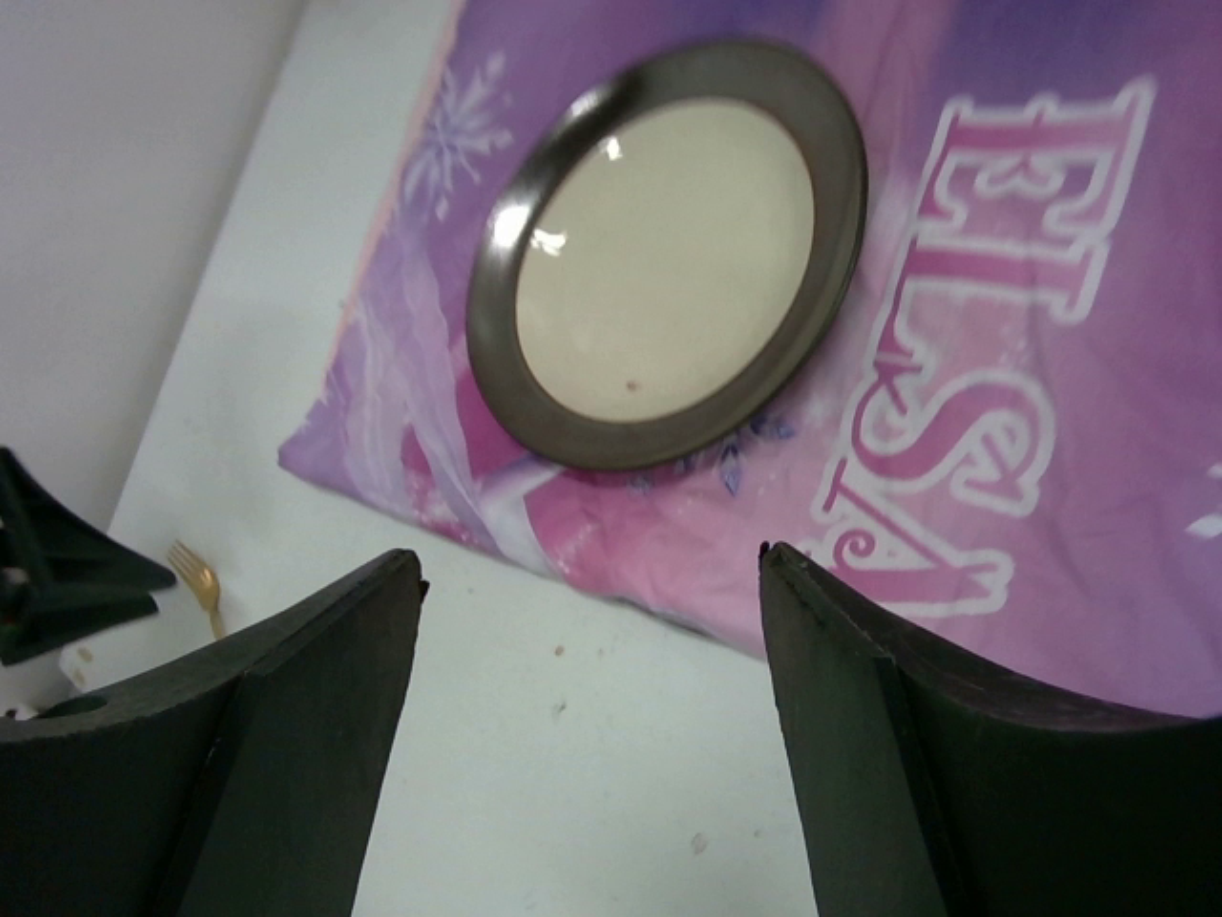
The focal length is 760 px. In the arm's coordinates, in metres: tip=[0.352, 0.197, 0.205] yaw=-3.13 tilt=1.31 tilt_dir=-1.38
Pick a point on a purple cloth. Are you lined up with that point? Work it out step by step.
Purple cloth: at (995, 447)
Spot straight below the gripper: (865, 655)
Offset right in the image: about 0.059 m
Offset up in the image: about 0.067 m
Image right, in the arm's axes = (cos(yaw), sin(yaw)) = (cos(-3.13), sin(-3.13)) = (-1.000, -0.012)
Image up, in the arm's axes = (-sin(yaw), cos(yaw)) = (0.012, -1.000)
Move = offset right * image right + offset up * image up = 0.059 * (-1.000, -0.012) + 0.067 * (0.012, -1.000) = (-0.058, -0.068) m
Target = tip + move = (0.352, 0.197) + (-0.058, -0.068) = (0.294, 0.129) m
Length of the move = sqrt((-0.058)^2 + (-0.068)^2) = 0.089 m
Lined up (within 0.02 m)? 0.089 >= 0.02, so no
